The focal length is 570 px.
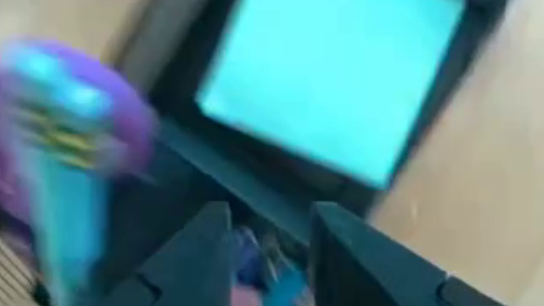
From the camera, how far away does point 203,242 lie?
0.084 m

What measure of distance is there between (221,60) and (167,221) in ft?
0.215

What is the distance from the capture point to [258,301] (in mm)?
202

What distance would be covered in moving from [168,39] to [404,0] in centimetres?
8.7

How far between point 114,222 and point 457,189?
0.410ft

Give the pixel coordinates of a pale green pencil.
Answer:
[63, 168]

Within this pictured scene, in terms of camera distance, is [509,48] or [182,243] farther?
[509,48]

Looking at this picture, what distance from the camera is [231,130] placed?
0.220 metres

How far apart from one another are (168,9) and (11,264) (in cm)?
14.5

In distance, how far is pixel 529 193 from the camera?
0.702ft

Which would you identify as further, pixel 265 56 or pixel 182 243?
pixel 265 56

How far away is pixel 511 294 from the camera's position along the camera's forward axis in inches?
8.46

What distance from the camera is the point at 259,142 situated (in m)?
0.220

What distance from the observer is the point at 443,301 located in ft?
0.229

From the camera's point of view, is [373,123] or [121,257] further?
[373,123]

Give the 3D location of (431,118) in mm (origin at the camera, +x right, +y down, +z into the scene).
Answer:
(58, -13, 218)

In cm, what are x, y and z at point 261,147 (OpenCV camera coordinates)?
(-0.5, -0.2, 22.0)

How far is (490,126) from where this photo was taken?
8.50 inches
